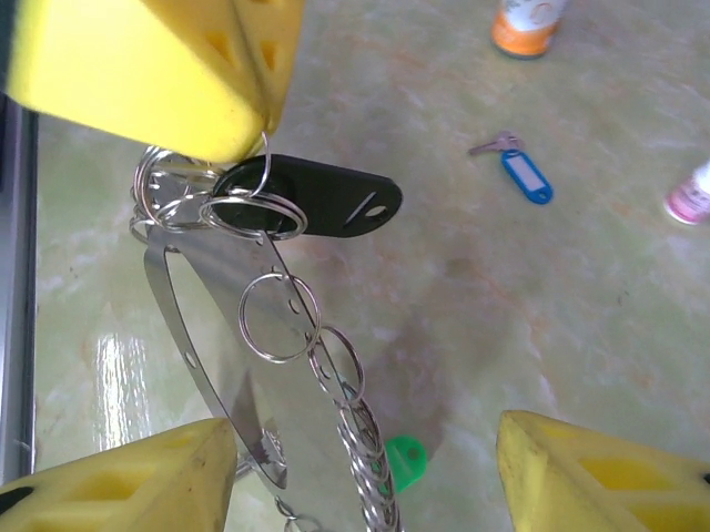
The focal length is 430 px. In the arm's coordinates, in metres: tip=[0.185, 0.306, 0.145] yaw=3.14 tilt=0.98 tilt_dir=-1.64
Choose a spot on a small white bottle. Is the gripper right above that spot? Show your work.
Small white bottle: pixel (689, 202)
Where the gripper would land: (355, 456)
Gap right in the image ≈ 0.232 m
Gap up in the image ≈ 0.165 m
Image right, in the arm's axes = (cos(yaw), sin(yaw)) = (cos(3.14), sin(3.14)) = (-1.000, 0.002)
Image up, in the arm's axes = (-sin(yaw), cos(yaw)) = (-0.002, -1.000)
Move = gap right · image right + gap up · image up = 0.232 · (-1.000, 0.002) + 0.165 · (-0.002, -1.000) = (-0.232, -0.165) m
Goal = tip + move = (0.185, 0.306) + (-0.232, -0.165) = (-0.047, 0.141) m
Distance to move = √((-0.232)² + (-0.165)²) = 0.285 m
Lined up (within 0.02 m)? 0.285 ≥ 0.02, so no
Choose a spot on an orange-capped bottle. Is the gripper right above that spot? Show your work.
Orange-capped bottle: pixel (526, 24)
Where the gripper would land: (355, 456)
Gap right in the image ≈ 0.146 m
Gap up in the image ≈ 0.327 m
Image right, in the arm's axes = (cos(yaw), sin(yaw)) = (cos(3.14), sin(3.14)) = (-1.000, 0.002)
Image up, in the arm's axes = (-sin(yaw), cos(yaw)) = (-0.002, -1.000)
Move = gap right · image right + gap up · image up = 0.146 · (-1.000, 0.002) + 0.327 · (-0.002, -1.000) = (-0.147, -0.327) m
Goal = tip + move = (0.185, 0.306) + (-0.147, -0.327) = (0.038, -0.021) m
Distance to move = √((-0.147)² + (-0.327)²) = 0.359 m
Lined up (within 0.02 m)? 0.359 ≥ 0.02, so no
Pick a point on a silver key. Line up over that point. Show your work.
Silver key: pixel (506, 141)
Where the gripper would land: (355, 456)
Gap right in the image ≈ 0.123 m
Gap up in the image ≈ 0.228 m
Image right, in the arm's axes = (cos(yaw), sin(yaw)) = (cos(3.14), sin(3.14)) = (-1.000, 0.002)
Image up, in the arm's axes = (-sin(yaw), cos(yaw)) = (-0.002, -1.000)
Move = gap right · image right + gap up · image up = 0.123 · (-1.000, 0.002) + 0.228 · (-0.002, -1.000) = (-0.123, -0.228) m
Goal = tip + move = (0.185, 0.306) + (-0.123, -0.228) = (0.062, 0.078) m
Distance to move = √((-0.123)² + (-0.228)²) = 0.259 m
Lined up before moving (within 0.02 m)? 0.259 ≥ 0.02, so no
